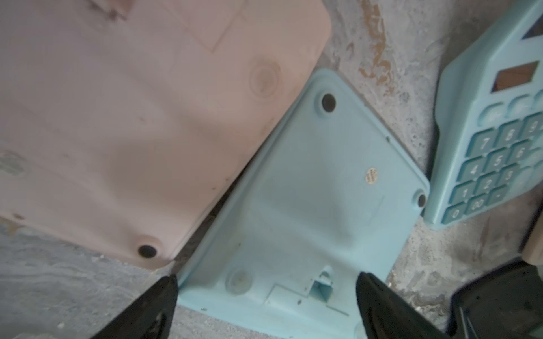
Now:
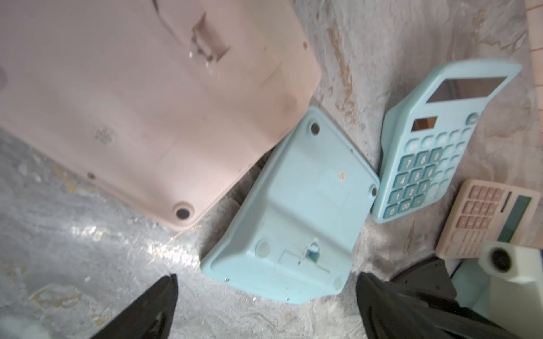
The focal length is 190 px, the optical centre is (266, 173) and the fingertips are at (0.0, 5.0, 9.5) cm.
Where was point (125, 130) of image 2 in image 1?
[36, 153]
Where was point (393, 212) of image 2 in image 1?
[457, 213]
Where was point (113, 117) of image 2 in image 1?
[13, 138]
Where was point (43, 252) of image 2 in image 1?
[3, 303]
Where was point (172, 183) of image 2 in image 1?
[124, 213]
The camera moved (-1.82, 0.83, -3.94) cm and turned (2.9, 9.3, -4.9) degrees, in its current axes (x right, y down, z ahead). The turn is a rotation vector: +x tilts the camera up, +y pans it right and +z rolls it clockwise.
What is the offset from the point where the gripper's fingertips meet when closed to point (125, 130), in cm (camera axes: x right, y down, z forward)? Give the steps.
Match in image 1: (36, 153)
Lens distortion: small
Corrected for the turn = (36, 153) rotated by (-2.9, -9.3, 4.9) degrees = (-54, 133)
Parallax in x = -54 − 125 = -179 px
Pixels from centre = -54 − 266 = -320 px
Depth = (focal length × move right − pixels from centre × move ahead) / parallax = (190 × (-1.82) − (-320) × (-3.94)) / (-179) = (-345.8 − 1260.8) / (-179) = -1606.6 / (-179) = 9.0 cm
Right of the camera = (x − centre x) × depth / focal length = (125 − 266) × 9.0 / 190 = -6.7 cm
Down from the camera = (y − centre y) × depth / focal length = (130 − 173) × 9.0 / 190 = -2.0 cm
From the fingertips = (right, down, depth) − fingertips = (-6.7, -2.0, 9.0) − (0.0, 5.0, 9.5) = (-6.7, -7.0, -0.5) cm
Between the fingers? no
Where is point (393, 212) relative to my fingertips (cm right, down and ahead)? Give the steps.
Match in image 1: (457, 213)
Lens distortion: small, but non-square pixels can throw off triangulation
Depth by eye ≈ 19.4 cm
Right of the camera ≈ 12.9 cm
Down from the camera ≈ 3.7 cm
From the fingertips = (right, down, depth) − fingertips = (12.9, 3.7, 19.4) − (0.0, 5.0, 9.5) = (12.9, -1.3, 9.9) cm
Between the fingers? no
